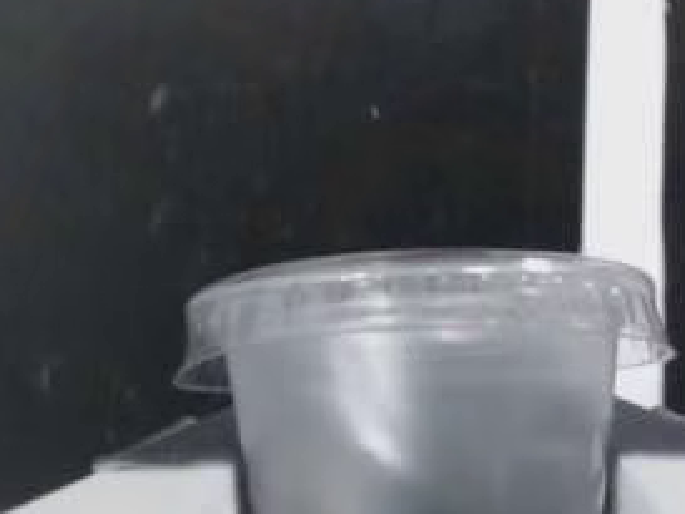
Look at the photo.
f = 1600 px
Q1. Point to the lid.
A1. (x=427, y=294)

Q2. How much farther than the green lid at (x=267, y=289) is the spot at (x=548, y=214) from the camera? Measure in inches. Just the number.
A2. not in view

